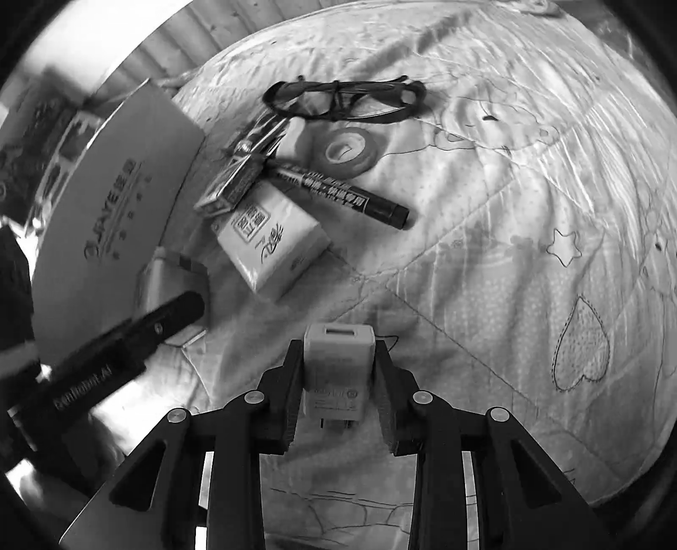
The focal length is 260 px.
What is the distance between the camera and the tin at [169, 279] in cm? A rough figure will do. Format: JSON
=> {"value_cm": 14}
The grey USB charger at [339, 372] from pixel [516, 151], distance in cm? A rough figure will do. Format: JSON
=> {"value_cm": 19}
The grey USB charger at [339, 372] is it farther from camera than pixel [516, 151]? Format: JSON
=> {"value": false}
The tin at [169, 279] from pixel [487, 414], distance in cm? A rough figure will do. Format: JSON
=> {"value_cm": 18}
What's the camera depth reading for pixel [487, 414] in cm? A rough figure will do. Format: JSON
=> {"value_cm": 6}
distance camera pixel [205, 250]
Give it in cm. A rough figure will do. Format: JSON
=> {"value_cm": 19}
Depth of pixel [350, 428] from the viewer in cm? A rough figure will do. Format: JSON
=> {"value_cm": 12}
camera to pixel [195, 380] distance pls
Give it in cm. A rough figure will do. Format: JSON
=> {"value_cm": 16}
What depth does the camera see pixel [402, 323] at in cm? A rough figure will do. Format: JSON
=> {"value_cm": 13}
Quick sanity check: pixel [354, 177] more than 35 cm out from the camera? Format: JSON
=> {"value": false}
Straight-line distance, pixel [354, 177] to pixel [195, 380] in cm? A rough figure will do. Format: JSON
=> {"value_cm": 18}
